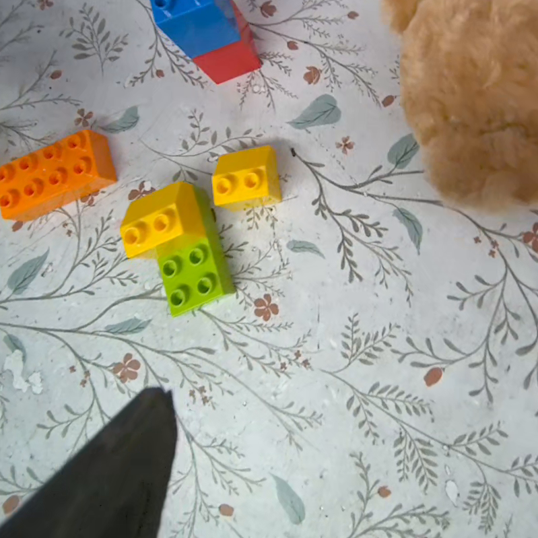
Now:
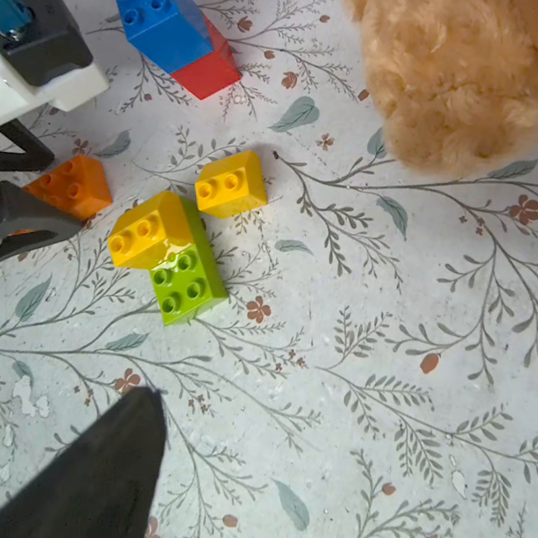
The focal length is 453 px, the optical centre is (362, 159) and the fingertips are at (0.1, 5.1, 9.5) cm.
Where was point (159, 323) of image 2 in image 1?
[162, 311]
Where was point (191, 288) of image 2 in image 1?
[202, 283]
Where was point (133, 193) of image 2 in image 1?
[140, 174]
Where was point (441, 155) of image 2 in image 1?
[481, 193]
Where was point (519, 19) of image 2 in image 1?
out of view
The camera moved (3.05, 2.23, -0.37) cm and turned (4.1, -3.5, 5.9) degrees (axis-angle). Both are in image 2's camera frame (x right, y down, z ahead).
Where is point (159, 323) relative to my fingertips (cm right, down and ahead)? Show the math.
Match in image 1: (162, 311)
Lens distortion: small
Corrected for the turn = (162, 311) rotated by (-4.1, 3.5, -5.9) degrees = (207, 363)
Disparity in x = 207 − 159 = 48 px
Pixels from centre = 207 − 362 = -155 px
Depth = (focal length × move right − pixels from centre × move ahead) / disparity = (453 × 3.05 − (-155) × (-0.37)) / 48 = (1381.65 − 57.35) / 48 = 1324.3 / 48 = 27.6 cm
Right of the camera ≈ -12.4 cm
Down from the camera ≈ 9.3 cm
Offset = (right, down, depth) − fingertips = (-12.4, 9.3, 27.6) − (0.1, 5.1, 9.5) = (-12.5, 4.2, 18.1) cm
Between the fingers? no
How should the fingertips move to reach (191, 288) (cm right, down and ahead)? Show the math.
Match in image 1: (202, 283)
Lens distortion: small
Corrected for the turn = (202, 283) rotated by (-4.1, 3.5, -5.9) degrees = (244, 330)
Disparity in x = 244 − 191 = 53 px
Pixels from centre = 244 − 362 = -118 px
Depth = (focal length × move right − pixels from centre × move ahead) / disparity = (453 × 3.05 − (-118) × (-0.37)) / 53 = (1381.65 − 43.66) / 53 = 1337.99 / 53 = 25.2 cm
Right of the camera ≈ -9.6 cm
Down from the camera ≈ 6.7 cm
Offset = (right, down, depth) − fingertips = (-9.6, 6.7, 25.2) − (0.1, 5.1, 9.5) = (-9.7, 1.6, 15.7) cm
Between the fingers? no
